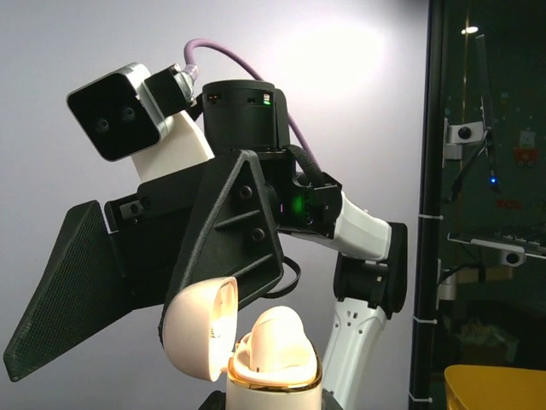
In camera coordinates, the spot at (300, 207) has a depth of 12.6 in.
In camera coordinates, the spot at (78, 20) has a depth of 27.8 in.
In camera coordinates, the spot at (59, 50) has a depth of 27.8 in.
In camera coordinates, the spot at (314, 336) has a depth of 29.4 in.
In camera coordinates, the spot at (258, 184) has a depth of 7.5 in.
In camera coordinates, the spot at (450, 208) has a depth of 27.8 in.
